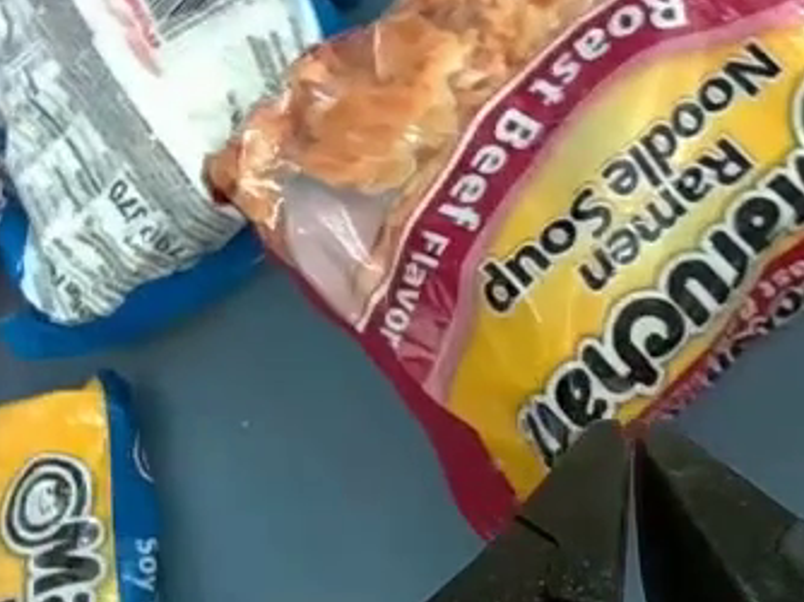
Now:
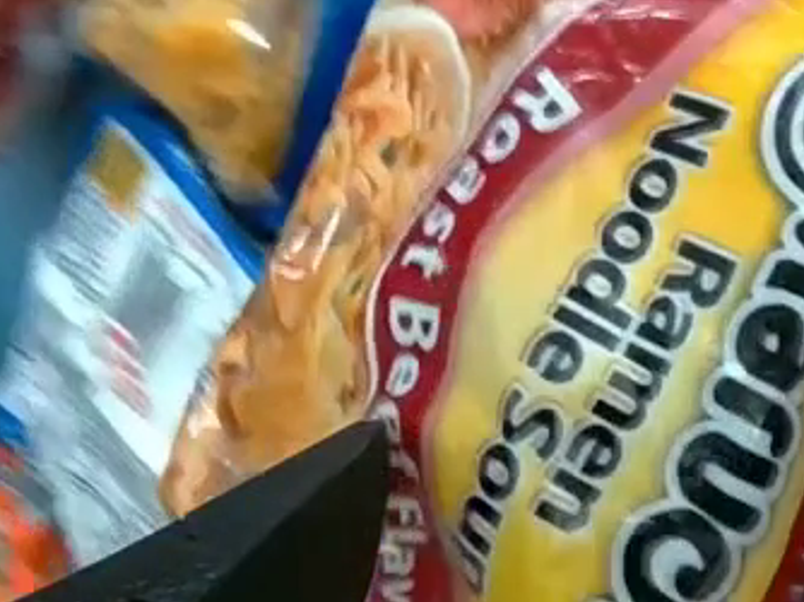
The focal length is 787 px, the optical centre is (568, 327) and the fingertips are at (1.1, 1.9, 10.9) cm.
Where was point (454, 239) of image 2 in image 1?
[573, 83]
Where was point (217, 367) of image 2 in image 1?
[295, 80]
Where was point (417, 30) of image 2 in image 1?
out of view
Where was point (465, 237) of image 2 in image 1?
[581, 84]
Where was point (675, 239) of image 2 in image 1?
[717, 135]
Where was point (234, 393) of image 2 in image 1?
[311, 108]
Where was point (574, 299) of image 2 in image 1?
[643, 145]
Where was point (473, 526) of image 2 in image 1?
[522, 265]
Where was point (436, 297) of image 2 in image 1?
[545, 118]
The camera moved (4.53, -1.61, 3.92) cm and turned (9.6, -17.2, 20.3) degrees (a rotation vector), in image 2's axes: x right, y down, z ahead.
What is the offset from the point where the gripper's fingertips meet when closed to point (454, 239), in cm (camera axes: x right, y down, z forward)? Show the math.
In image 1: (573, 83)
Lens distortion: small
Without the rotation = (573, 83) rotated by (-9.6, 17.2, -20.3) degrees = (744, 186)
Disparity in x = 744 − 454 = 290 px
Pixels from centre = 744 − 568 = 176 px
Depth = (focal length × move right − pixels from centre × move ahead) / disparity = (787 × 4.53 − 176 × 3.92) / 290 = (3565.11 − 689.92) / 290 = 2875.19 / 290 = 9.9 cm
Right of the camera = (x − centre x) × depth / focal length = (454 − 568) × 9.9 / 787 = -1.4 cm
Down from the camera = (y − centre y) × depth / focal length = (239 − 327) × 9.9 / 787 = -1.1 cm
Offset = (right, down, depth) − fingertips = (-1.4, -1.1, 9.9) − (1.1, 1.9, 10.9) = (-2.5, -3.0, -1.0) cm
Between the fingers? no
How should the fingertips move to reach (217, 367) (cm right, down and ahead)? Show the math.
In image 1: (295, 80)
Lens distortion: small
Without the rotation = (295, 80) rotated by (-9.6, 17.2, -20.3) degrees = (502, 288)
Disparity in x = 502 − 217 = 285 px
Pixels from centre = 502 − 568 = -66 px
Depth = (focal length × move right − pixels from centre × move ahead) / disparity = (787 × 4.53 − (-66) × 3.92) / 285 = (3565.11 − (-258.72)) / 285 = 3823.83 / 285 = 13.4 cm
Right of the camera = (x − centre x) × depth / focal length = (217 − 568) × 13.4 / 787 = -6.0 cm
Down from the camera = (y − centre y) × depth / focal length = (367 − 327) × 13.4 / 787 = 0.7 cm
Offset = (right, down, depth) − fingertips = (-6.0, 0.7, 13.4) − (1.1, 1.9, 10.9) = (-7.1, -1.2, 2.5) cm
Between the fingers? no
